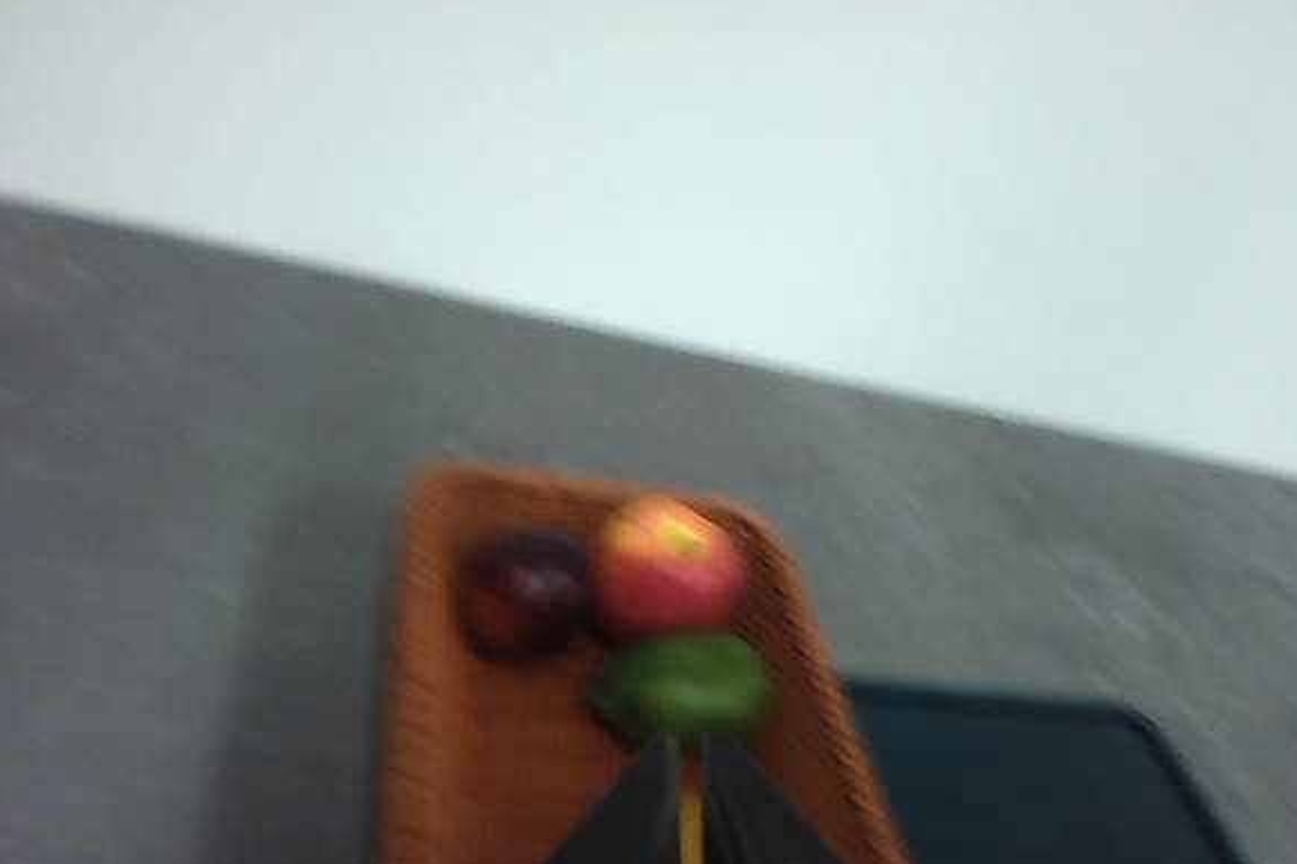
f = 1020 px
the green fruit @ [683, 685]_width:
5 cm.
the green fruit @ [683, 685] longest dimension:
8 cm.
